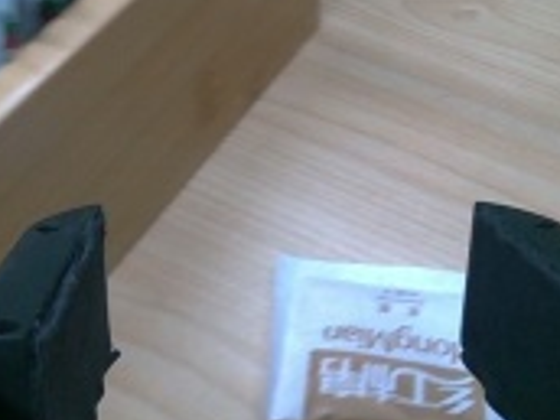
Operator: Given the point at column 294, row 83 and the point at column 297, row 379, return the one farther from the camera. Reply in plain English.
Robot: The point at column 294, row 83, it's more distant.
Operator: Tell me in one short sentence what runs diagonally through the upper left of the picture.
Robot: It is a wooden side or raised edge, like the wall of a box or tray.
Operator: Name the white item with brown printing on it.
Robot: a printed packet
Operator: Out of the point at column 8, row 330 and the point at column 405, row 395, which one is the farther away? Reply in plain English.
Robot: That would be the point at column 405, row 395.
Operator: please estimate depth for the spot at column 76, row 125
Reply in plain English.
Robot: 17.0cm or so.
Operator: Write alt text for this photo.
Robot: A robot gripper's two dark jaws hover over a white and brown packet lying on a light wood surface beside a wooden edge.
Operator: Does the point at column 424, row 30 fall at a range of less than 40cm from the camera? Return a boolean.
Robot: true
